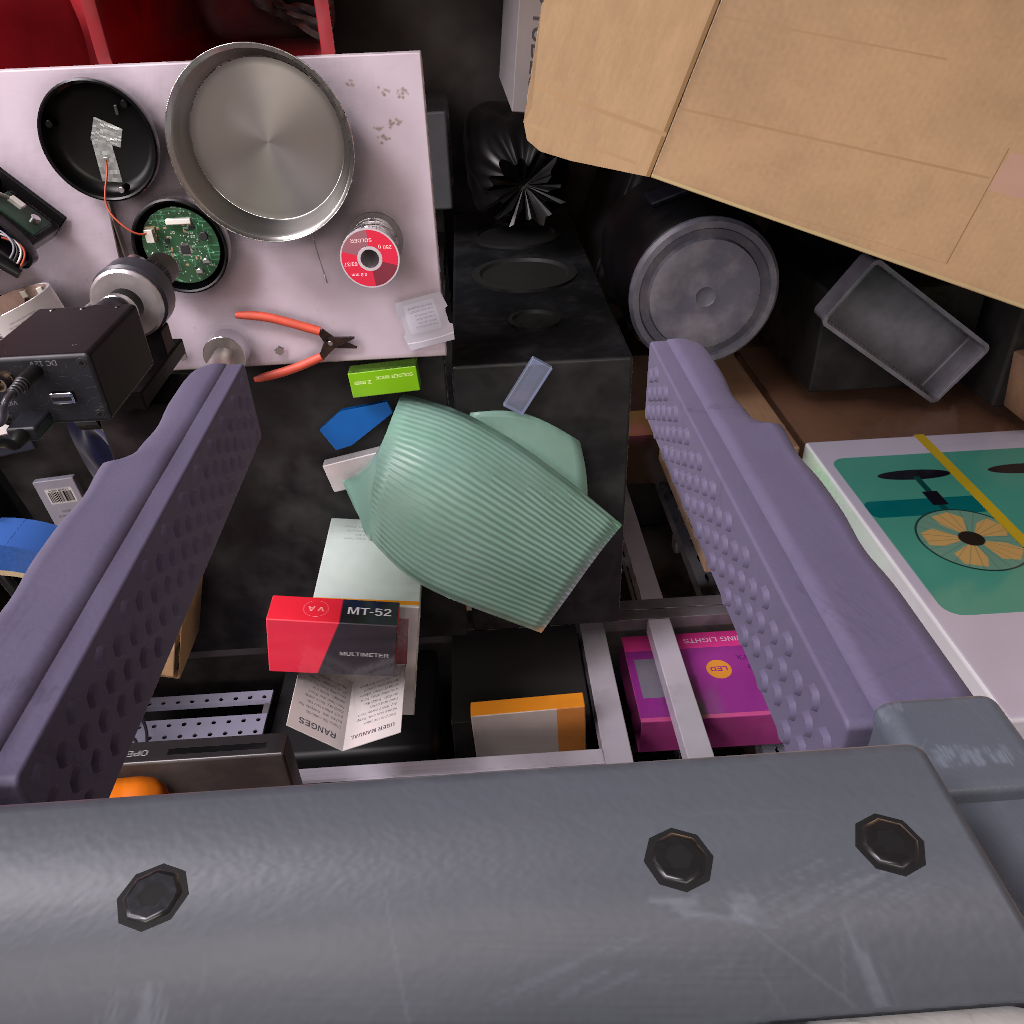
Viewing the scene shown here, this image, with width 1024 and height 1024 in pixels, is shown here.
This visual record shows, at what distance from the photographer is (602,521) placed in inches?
35.49

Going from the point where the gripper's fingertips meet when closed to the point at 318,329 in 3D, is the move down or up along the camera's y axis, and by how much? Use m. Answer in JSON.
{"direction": "up", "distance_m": 0.151}

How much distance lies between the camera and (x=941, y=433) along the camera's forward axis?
3.181ft

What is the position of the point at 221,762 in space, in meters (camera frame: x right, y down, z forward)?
(-0.281, 0.242, 0.775)

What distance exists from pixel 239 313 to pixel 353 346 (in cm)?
11.0

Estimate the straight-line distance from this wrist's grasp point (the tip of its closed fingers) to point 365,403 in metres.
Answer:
0.701

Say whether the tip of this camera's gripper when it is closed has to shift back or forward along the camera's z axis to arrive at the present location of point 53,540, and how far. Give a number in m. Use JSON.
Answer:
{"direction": "back", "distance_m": 0.056}

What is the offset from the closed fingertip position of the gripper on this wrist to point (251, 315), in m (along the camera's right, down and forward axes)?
(-0.235, -0.162, 0.596)

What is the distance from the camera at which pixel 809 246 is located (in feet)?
3.669

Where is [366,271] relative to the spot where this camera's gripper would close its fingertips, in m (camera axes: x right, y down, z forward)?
(-0.114, -0.184, 0.531)

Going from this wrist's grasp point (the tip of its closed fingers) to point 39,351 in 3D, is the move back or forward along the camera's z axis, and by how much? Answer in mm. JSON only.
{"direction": "forward", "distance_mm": 286}

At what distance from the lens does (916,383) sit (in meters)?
1.040

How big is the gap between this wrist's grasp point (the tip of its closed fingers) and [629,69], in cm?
58.2

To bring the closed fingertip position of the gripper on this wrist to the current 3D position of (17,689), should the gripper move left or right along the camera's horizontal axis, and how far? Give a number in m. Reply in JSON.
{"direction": "left", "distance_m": 0.041}

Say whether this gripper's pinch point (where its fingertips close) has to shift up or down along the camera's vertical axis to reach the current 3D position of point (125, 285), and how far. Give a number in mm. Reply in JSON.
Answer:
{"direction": "up", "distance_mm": 136}

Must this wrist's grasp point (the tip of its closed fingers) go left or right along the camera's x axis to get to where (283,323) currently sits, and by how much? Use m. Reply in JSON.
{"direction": "left", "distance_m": 0.207}

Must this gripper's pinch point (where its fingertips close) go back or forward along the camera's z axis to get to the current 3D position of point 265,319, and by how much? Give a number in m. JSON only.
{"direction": "forward", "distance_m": 0.599}

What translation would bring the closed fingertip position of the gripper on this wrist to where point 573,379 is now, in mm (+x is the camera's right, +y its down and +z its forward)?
(77, -114, 679)
